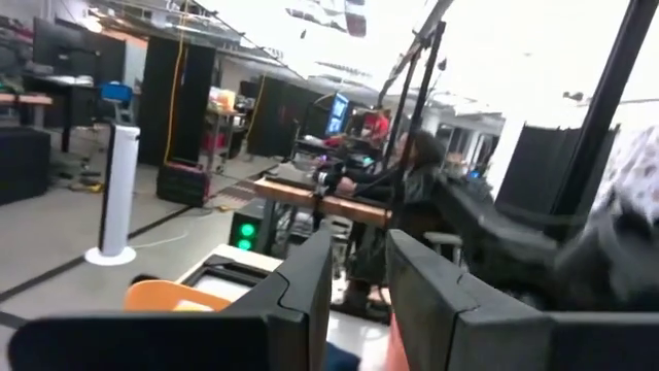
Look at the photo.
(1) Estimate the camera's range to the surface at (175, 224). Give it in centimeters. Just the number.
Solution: 317.3
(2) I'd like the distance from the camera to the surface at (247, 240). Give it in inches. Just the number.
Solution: 93.6
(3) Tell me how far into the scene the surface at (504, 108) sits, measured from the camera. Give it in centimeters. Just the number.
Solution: 439.9
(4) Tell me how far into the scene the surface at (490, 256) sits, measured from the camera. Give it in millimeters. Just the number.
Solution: 305
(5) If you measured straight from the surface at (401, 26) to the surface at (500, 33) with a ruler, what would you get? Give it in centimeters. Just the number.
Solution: 128.2
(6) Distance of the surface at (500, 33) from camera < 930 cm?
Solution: yes
